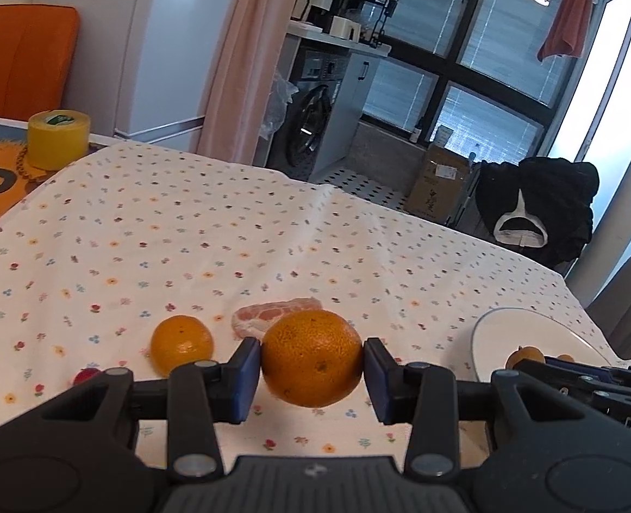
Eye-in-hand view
[request] Please report the distance between the lens and the point at (558, 62). Round it.
[reply] 212cm.
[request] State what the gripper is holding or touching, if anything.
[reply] An orange
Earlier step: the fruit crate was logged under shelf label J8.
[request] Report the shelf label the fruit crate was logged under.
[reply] The fruit crate was logged under shelf label J8.
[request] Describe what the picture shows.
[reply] A black gripper holds an orange above a table with a flower-patterned cloth, with another orange-coloured fruit and a white plate nearby and a washing machine and windows in the background.
[request] Need the closer of the large orange at pixel (311, 358) and the flowered cloth at pixel (210, 236) to the camera.
[reply] The large orange.
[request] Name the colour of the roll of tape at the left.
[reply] Yellow
